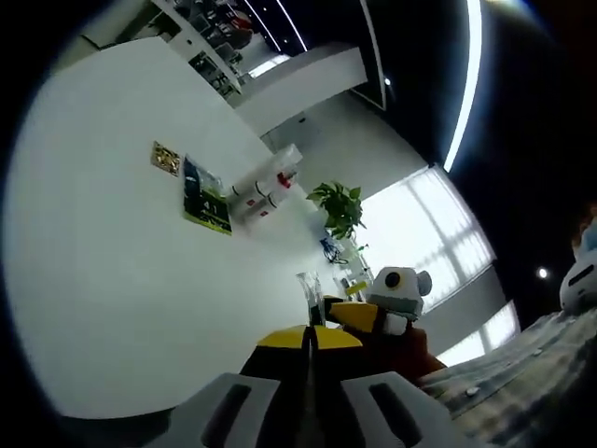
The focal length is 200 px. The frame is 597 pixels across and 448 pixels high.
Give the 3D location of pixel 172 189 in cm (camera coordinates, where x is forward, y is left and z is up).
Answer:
(24.4, 20.8, 7.2)

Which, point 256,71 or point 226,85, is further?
point 256,71

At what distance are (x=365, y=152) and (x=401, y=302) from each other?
3006 millimetres

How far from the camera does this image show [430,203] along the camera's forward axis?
2.371 m

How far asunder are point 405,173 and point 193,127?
9.324ft

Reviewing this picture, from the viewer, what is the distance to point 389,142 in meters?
2.705

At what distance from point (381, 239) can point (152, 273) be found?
2.605 metres

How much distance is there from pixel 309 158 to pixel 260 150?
2.258 meters

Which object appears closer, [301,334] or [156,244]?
[301,334]

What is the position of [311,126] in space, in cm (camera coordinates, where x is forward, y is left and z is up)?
(317.8, -5.8, 198.3)

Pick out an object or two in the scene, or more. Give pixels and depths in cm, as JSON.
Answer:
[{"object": "small gold-brown patterned sachet", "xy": [165, 157], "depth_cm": 25.1}, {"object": "green-and-black packet", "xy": [205, 195], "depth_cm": 32.2}]

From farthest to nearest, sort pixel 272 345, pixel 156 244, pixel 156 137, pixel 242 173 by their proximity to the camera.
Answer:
pixel 242 173
pixel 156 137
pixel 156 244
pixel 272 345

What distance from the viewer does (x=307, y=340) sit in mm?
98

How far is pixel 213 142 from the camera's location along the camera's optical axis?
0.460 m

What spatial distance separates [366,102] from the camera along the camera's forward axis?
2.995m

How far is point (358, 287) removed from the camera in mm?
1073

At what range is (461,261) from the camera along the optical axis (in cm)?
205.9

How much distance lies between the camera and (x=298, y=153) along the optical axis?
0.386 meters
